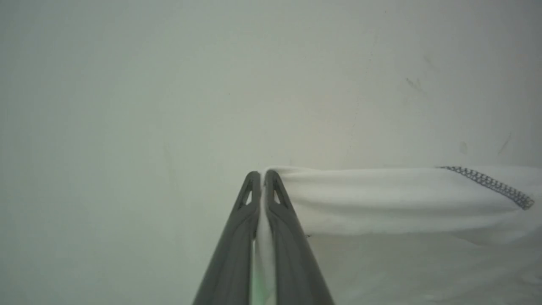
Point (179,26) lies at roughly 25 cm from the camera.
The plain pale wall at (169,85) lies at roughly 23 cm from the camera.
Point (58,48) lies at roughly 23 cm from the camera.
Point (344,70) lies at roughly 22 cm from the camera.
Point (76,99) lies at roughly 22 cm from the camera.
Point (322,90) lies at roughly 20 cm from the camera.
